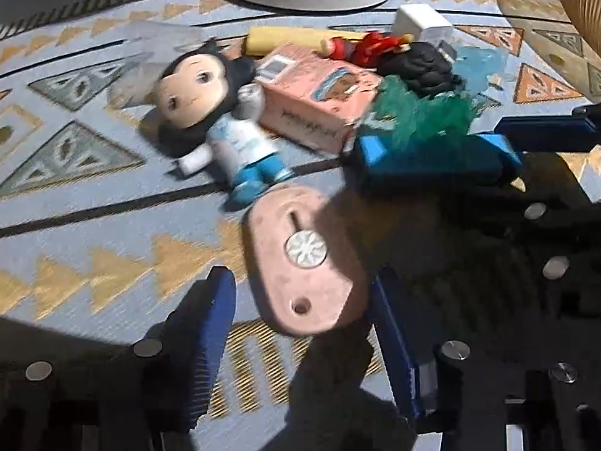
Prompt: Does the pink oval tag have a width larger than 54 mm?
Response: No.

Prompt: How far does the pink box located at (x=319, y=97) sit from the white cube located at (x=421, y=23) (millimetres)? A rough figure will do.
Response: 93

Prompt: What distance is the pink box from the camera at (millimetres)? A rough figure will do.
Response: 161

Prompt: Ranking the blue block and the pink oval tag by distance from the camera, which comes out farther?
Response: blue block

